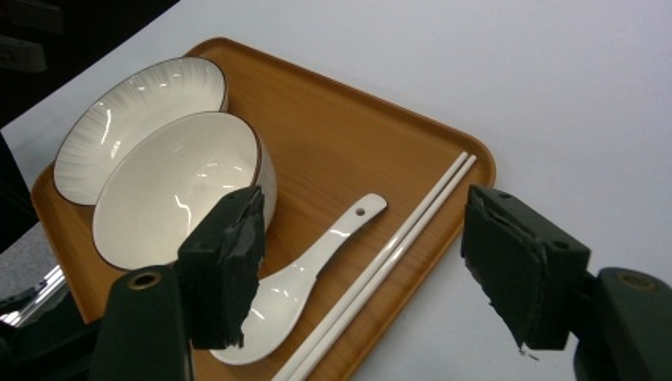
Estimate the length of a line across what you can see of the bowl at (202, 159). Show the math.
Real size ~ 11.5 cm
Edges: (93, 220), (268, 157)
Size in the image = sqrt((268 - 93)**2 + (220 - 157)**2) = 186 px
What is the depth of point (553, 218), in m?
0.200
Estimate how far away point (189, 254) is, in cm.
6.7
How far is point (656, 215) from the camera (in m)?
0.187
